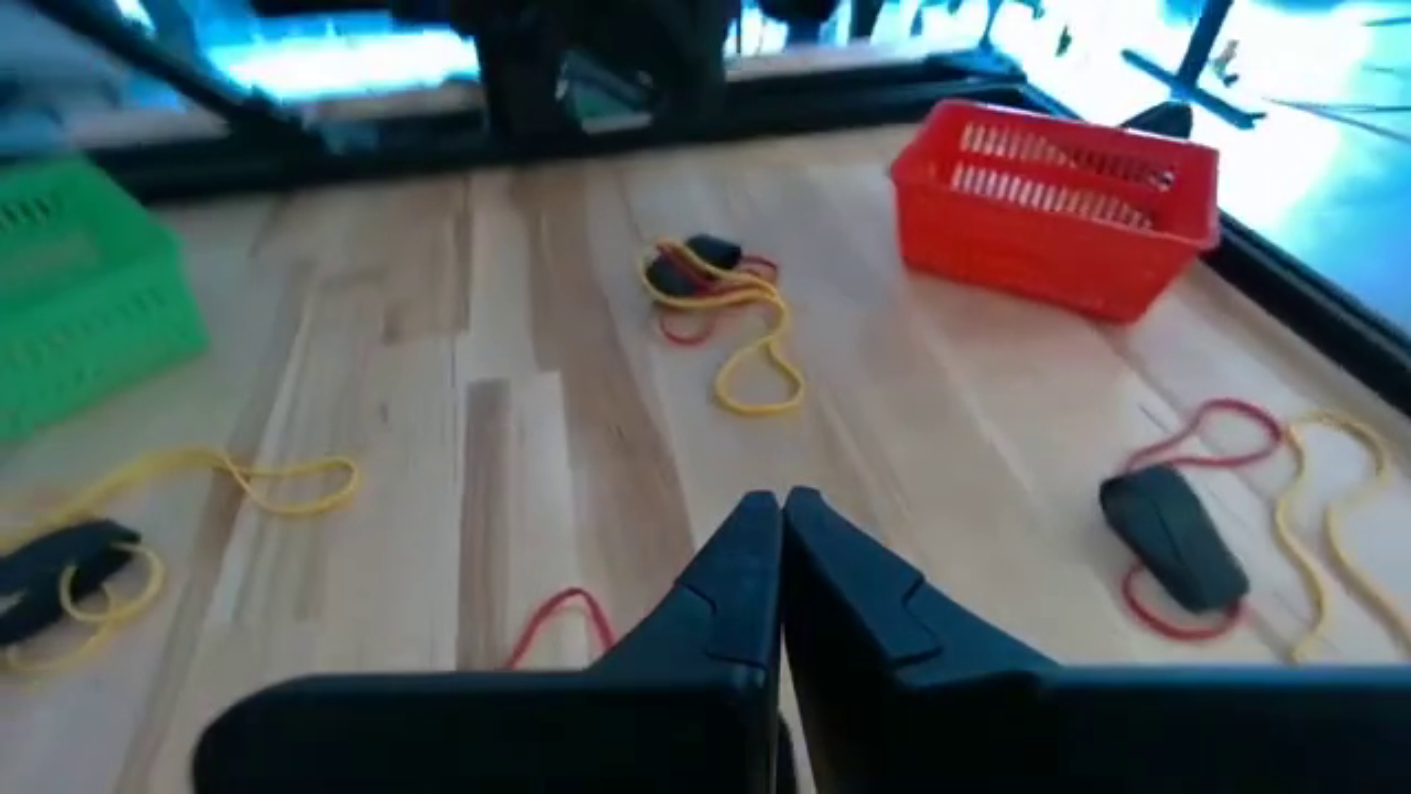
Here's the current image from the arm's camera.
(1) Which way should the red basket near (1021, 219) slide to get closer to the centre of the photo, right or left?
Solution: left
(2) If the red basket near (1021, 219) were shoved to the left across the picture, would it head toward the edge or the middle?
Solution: the middle
